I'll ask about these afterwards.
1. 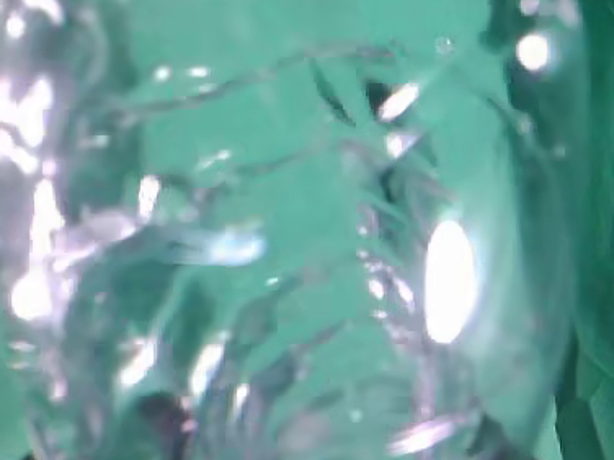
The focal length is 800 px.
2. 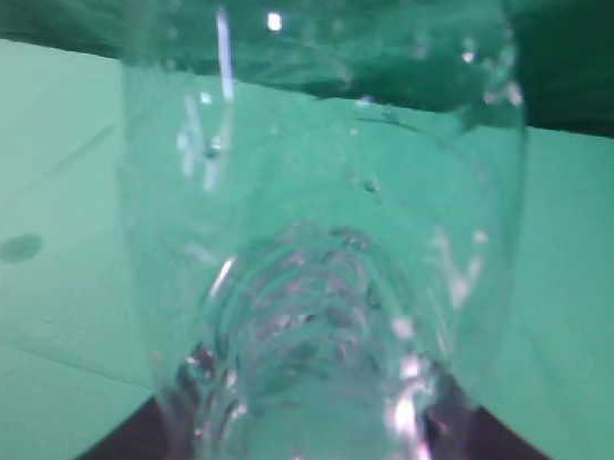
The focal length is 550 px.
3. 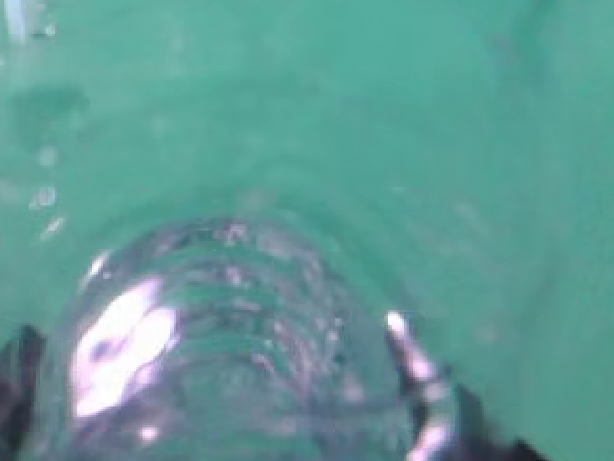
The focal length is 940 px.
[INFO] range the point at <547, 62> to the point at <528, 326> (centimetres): 9.9
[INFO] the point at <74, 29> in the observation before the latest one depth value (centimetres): 60.9
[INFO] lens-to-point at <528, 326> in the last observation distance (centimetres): 21.2
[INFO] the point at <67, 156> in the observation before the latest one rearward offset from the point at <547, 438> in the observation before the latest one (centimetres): 17.6
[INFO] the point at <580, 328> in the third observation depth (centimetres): 21.1
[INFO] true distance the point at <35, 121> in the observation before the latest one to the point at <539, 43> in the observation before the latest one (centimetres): 43.8
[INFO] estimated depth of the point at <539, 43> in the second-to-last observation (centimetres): 47.4
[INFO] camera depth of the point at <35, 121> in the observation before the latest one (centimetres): 46.5
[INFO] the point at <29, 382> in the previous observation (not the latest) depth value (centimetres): 26.6
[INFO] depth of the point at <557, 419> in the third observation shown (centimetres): 19.5
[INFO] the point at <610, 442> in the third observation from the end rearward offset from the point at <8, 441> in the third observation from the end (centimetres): 21.8
